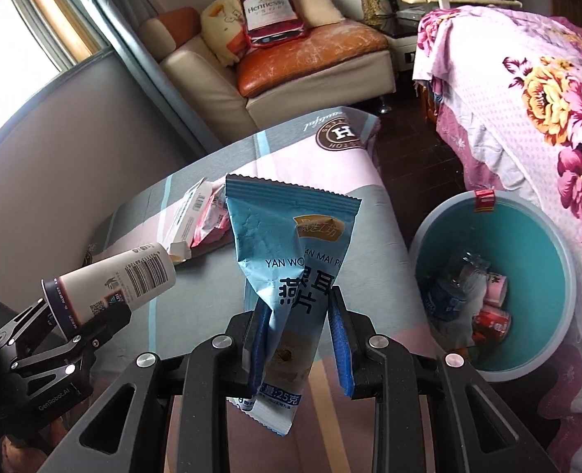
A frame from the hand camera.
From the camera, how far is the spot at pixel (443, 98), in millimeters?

That's 473 mm.

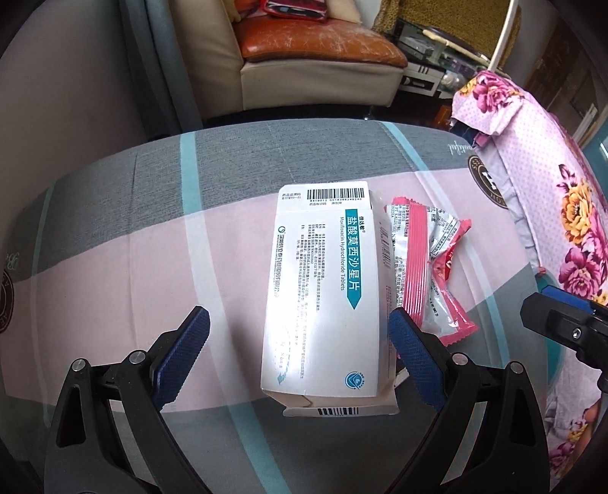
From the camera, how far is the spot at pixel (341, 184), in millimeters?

That's 144 mm.

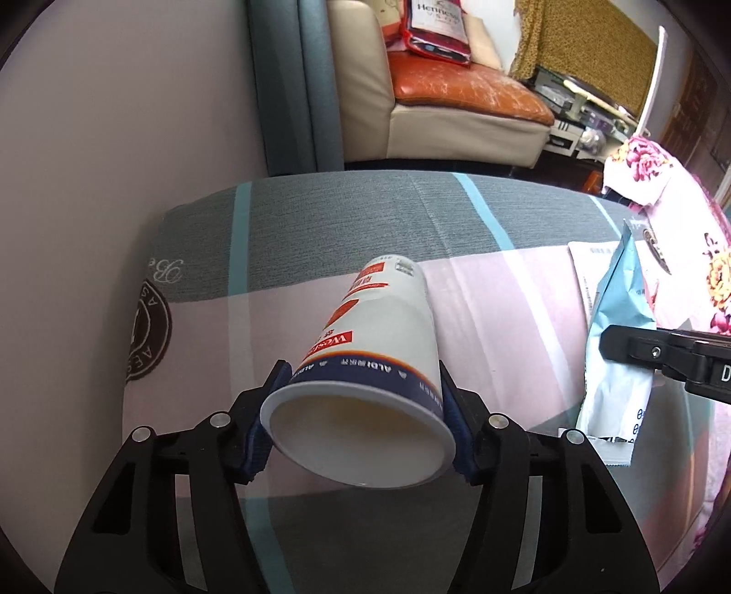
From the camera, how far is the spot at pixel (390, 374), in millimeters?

That's 71 mm.

